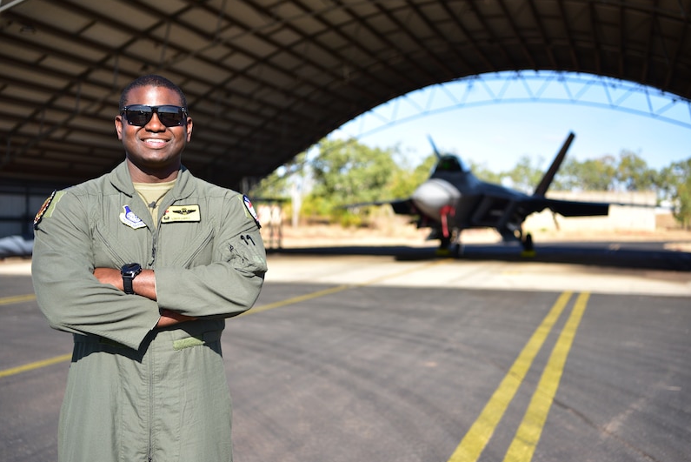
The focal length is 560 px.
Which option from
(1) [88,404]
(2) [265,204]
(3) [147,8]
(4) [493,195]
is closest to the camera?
(1) [88,404]

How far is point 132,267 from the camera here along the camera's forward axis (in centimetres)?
199

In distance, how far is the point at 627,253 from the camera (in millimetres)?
27052

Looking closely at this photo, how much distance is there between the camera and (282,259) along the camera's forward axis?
22.8 m

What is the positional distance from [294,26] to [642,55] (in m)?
14.0

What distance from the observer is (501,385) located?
5.28m

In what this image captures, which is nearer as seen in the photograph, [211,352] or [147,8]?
[211,352]

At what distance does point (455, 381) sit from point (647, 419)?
1662 mm

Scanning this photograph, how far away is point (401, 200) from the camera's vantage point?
23453 mm

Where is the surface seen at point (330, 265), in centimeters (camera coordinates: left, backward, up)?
(52, -1955, -122)

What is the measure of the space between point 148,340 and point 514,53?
26.9m

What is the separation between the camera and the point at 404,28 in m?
22.0

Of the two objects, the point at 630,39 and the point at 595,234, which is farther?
the point at 595,234

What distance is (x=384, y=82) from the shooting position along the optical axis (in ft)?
93.7

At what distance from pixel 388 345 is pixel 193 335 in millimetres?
5100

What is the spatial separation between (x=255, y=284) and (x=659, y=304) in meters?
10.3

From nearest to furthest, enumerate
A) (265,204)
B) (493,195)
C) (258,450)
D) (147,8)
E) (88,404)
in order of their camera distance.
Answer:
(88,404) < (258,450) < (147,8) < (493,195) < (265,204)

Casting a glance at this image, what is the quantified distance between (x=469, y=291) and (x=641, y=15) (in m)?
13.5

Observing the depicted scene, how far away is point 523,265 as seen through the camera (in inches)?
757

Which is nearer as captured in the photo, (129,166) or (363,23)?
(129,166)

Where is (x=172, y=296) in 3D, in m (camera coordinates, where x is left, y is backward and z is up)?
(0.61, -1.96, -0.23)

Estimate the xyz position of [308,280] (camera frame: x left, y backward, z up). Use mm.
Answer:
(969, -14802, -1315)

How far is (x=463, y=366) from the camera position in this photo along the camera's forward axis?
19.5 feet
